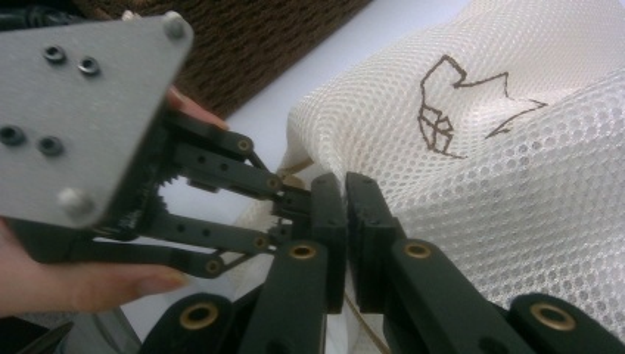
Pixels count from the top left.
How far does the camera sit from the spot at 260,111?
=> 32.2 cm.
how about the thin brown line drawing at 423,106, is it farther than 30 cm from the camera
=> No.
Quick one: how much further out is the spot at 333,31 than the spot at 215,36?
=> 9.8 cm.
